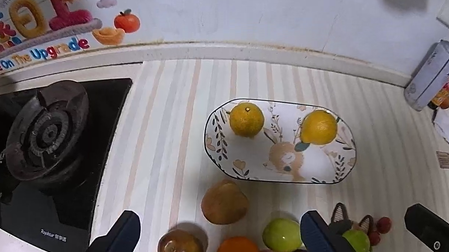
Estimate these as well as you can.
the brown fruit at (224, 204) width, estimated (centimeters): 6.2
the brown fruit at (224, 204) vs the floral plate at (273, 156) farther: floral plate
